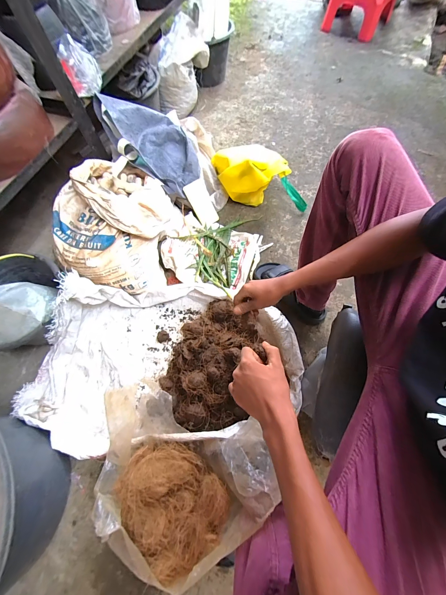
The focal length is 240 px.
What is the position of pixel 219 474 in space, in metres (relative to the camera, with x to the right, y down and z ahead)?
(-0.009, 0.437, 0.583)

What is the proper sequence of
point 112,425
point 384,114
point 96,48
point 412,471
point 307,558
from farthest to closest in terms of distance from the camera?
point 384,114
point 96,48
point 112,425
point 412,471
point 307,558

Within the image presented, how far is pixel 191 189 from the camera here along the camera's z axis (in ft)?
2.950

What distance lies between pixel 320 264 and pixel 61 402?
2.663 ft

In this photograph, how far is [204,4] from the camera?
3.225 ft

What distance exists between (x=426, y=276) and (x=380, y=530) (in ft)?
1.190

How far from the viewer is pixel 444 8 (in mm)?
1359

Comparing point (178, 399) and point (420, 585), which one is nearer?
point (420, 585)

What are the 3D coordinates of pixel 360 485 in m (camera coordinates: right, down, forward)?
(0.173, 0.235, 0.297)

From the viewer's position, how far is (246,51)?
134.7cm

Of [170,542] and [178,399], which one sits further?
[178,399]

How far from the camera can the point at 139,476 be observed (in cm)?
52.5

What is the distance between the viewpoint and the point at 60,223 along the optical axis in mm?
705

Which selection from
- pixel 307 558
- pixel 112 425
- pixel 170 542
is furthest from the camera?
pixel 112 425

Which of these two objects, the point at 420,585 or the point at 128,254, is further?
the point at 128,254

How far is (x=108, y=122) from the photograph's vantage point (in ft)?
2.513

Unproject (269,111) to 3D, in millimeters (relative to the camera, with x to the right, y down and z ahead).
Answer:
(230, -919, 1169)

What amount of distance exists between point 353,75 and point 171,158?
1138mm

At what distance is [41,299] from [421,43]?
2.186 m

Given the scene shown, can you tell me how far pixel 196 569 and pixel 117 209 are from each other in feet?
2.540

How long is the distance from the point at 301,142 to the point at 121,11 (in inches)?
32.57

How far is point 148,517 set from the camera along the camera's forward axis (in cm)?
49.8

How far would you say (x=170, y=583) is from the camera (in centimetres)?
41.5
